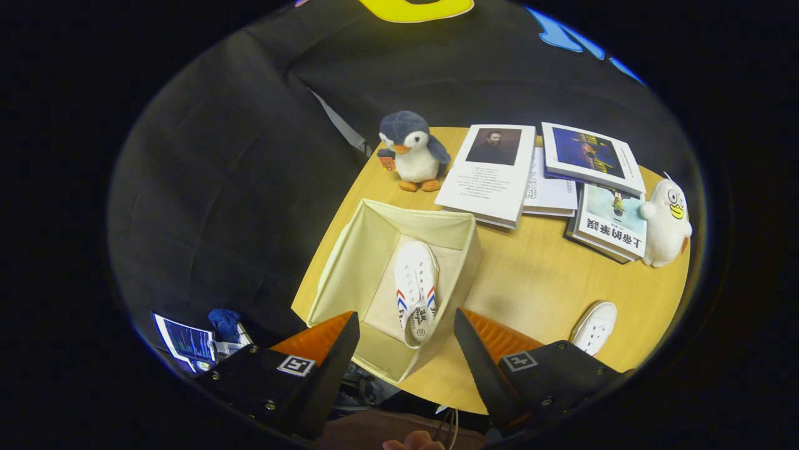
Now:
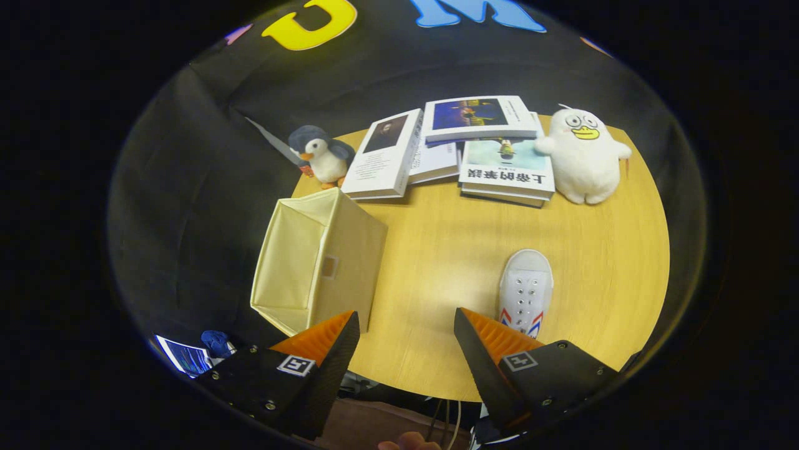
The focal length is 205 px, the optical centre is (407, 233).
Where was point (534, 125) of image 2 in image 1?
[641, 185]
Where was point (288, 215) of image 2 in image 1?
[369, 217]
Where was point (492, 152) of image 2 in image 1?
[607, 204]
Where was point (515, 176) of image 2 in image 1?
[622, 236]
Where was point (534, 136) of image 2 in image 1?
[639, 196]
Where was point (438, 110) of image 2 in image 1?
[558, 138]
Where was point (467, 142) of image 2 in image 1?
[586, 185]
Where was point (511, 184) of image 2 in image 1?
[617, 243]
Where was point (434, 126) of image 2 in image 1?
[559, 157]
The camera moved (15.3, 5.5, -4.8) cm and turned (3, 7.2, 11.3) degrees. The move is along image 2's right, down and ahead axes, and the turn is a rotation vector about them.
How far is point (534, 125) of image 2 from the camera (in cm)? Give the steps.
Same point in image 1: (641, 185)
Lens distortion: too large to triangulate
Estimated depth ≈ 28.3 cm
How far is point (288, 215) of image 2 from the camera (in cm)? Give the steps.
Same point in image 1: (369, 217)
Lens distortion: too large to triangulate
Estimated depth ≈ 40.9 cm
